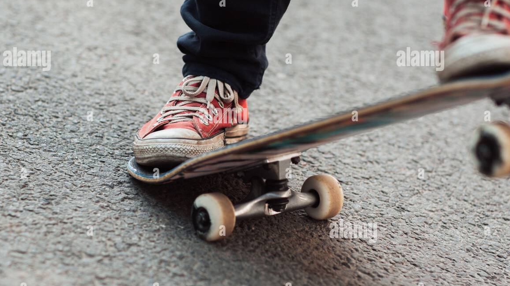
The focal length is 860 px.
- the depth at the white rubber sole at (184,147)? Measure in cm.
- about 102.2cm
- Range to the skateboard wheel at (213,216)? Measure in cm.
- about 94.6cm
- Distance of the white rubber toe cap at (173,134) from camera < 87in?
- yep
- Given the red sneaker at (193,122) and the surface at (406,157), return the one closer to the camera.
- the red sneaker at (193,122)
